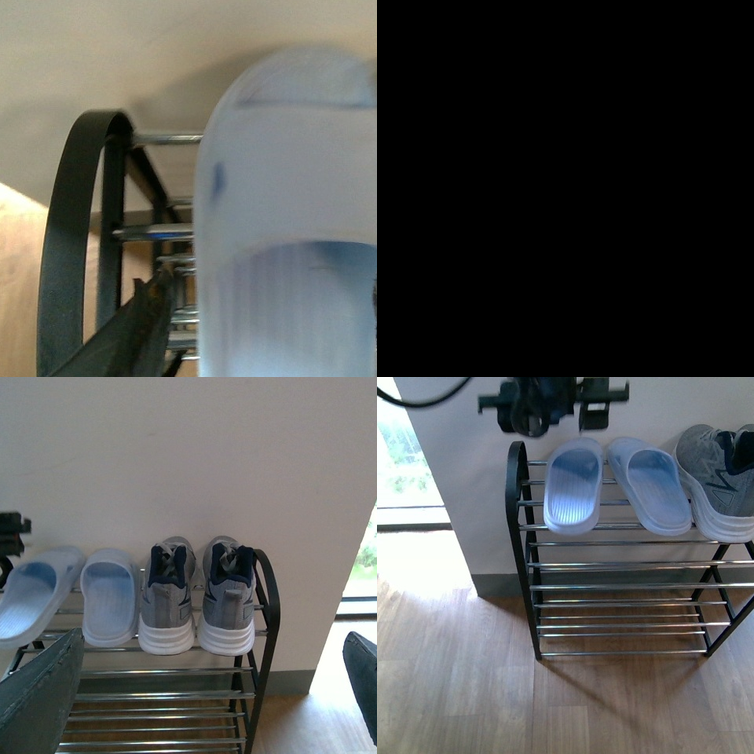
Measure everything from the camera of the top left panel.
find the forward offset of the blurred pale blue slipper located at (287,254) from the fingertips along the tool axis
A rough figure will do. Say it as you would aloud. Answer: Eight centimetres
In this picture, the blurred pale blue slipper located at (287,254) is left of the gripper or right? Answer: Right
